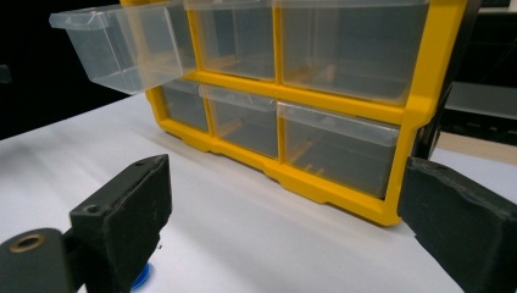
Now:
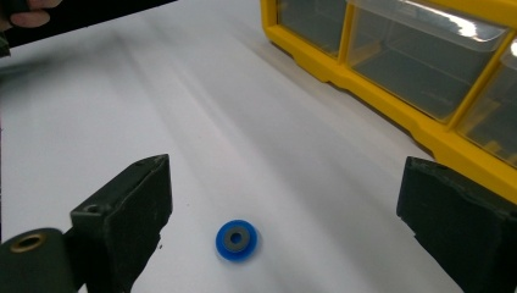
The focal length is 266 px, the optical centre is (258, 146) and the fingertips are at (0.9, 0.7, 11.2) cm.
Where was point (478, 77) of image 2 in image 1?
[279, 126]
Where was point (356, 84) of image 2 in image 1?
[225, 148]
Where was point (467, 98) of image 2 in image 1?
[278, 139]
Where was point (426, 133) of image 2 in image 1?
[270, 168]
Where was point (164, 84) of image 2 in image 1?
[64, 174]
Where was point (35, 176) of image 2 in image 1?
out of view
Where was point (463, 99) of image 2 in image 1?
[277, 140]
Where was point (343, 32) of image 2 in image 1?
[206, 115]
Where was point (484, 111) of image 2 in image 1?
[303, 148]
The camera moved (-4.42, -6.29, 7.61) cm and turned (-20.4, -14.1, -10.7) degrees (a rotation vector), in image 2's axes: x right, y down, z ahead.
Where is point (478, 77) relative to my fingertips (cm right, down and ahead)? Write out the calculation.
In image 1: (279, 126)
Lens distortion: small
Without the rotation = (279, 126) rotated by (20.4, 14.1, 10.7) degrees = (367, 32)
Shift in x = 367 − 478 = -111 px
Pixels from centre = 367 − 258 = 109 px
Depth = (focal length × move right − pixels from centre × move ahead) / shift = (266 × (-4.42) − 109 × 7.61) / (-111) = (-1175.72 − 829.49) / (-111) = -2005.21 / (-111) = 18.1 cm
Right of the camera ≈ 15.2 cm
Down from the camera ≈ -4.7 cm
From the fingertips = (right, down, depth) − fingertips = (15.2, -4.7, 18.1) − (0.9, 0.7, 11.2) = (14.3, -5.4, 6.9) cm
Between the fingers? no
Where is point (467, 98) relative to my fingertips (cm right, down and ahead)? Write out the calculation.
In image 1: (278, 139)
Lens distortion: small
Without the rotation = (278, 139) rotated by (20.4, 14.1, 10.7) degrees = (362, 47)
Shift in x = 362 − 467 = -105 px
Pixels from centre = 362 − 258 = 104 px
Depth = (focal length × move right − pixels from centre × move ahead) / shift = (266 × (-4.42) − 104 × 7.61) / (-105) = (-1175.72 − 791.44) / (-105) = -1967.16 / (-105) = 18.7 cm
Right of the camera ≈ 14.9 cm
Down from the camera ≈ -3.4 cm
From the fingertips = (right, down, depth) − fingertips = (14.9, -3.4, 18.7) − (0.9, 0.7, 11.2) = (14.0, -4.1, 7.5) cm
Between the fingers? no
